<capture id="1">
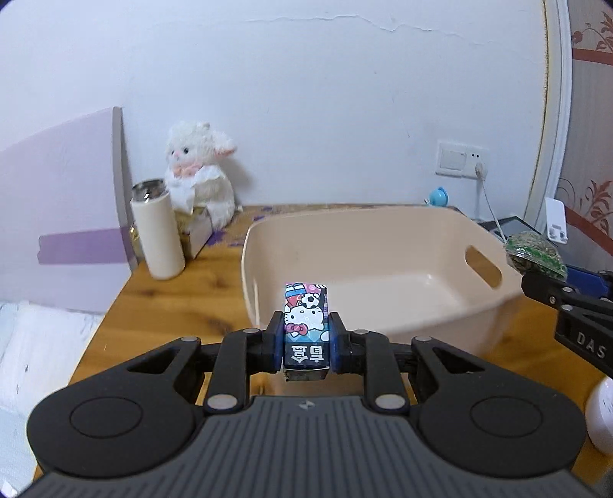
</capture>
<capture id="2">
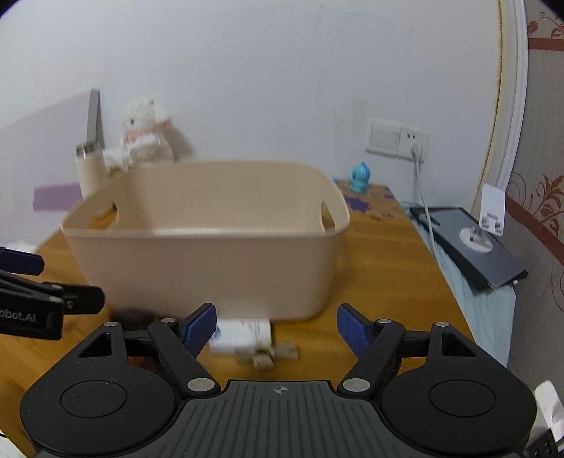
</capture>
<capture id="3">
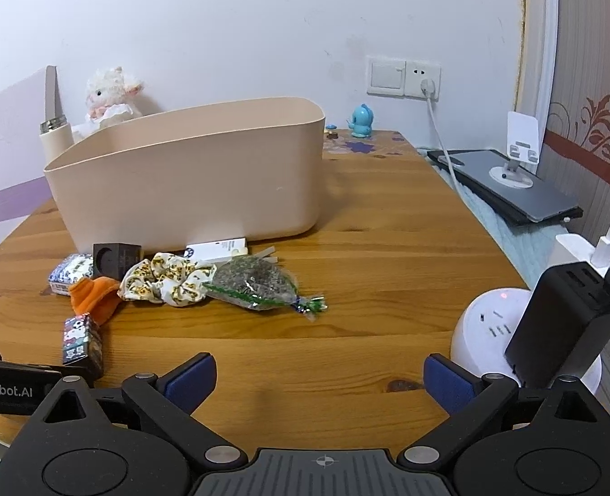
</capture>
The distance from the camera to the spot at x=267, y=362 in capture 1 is 9.7 centimetres.
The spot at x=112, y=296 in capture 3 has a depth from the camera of 24.7 centimetres.
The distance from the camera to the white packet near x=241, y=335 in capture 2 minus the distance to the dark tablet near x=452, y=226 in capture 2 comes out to -31.6 centimetres.
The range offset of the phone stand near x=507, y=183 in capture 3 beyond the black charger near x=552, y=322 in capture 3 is 43.9 centimetres.
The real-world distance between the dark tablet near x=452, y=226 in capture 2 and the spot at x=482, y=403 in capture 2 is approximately 64.0 centimetres.
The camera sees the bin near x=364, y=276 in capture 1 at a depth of 40.4 centimetres.
